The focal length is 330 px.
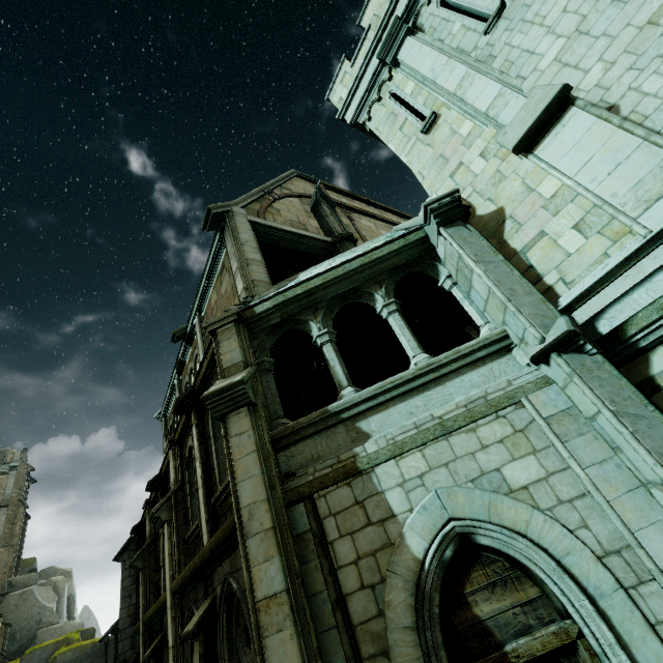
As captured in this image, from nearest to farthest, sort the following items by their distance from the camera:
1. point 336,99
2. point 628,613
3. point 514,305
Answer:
point 628,613, point 514,305, point 336,99

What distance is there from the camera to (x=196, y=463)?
291 inches

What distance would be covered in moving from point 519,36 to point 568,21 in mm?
901

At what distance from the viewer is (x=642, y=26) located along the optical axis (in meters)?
4.49

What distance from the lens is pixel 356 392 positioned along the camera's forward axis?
5547mm

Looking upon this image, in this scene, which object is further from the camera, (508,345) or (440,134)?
(440,134)

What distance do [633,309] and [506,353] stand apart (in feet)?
5.24

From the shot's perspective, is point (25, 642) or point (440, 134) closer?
point (440, 134)

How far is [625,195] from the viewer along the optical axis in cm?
415

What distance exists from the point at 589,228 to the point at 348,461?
4783 mm

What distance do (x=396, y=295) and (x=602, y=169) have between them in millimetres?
5835

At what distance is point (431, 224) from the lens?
615 cm

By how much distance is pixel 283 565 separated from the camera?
4.01 metres

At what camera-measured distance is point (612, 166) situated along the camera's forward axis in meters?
4.27

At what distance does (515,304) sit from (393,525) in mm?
3506

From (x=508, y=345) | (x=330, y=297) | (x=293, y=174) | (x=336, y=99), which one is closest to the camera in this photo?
(x=508, y=345)

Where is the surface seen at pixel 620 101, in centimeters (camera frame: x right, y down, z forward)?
(400, -320, 460)

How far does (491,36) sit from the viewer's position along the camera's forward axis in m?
6.59

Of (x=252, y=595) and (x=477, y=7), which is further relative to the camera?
(x=477, y=7)

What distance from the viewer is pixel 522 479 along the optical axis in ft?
13.5

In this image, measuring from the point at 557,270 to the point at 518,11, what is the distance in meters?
5.16

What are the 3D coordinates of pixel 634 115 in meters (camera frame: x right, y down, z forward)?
(4.06, -2.89, 4.44)

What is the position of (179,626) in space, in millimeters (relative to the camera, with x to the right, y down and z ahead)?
(-3242, 6296, 7082)
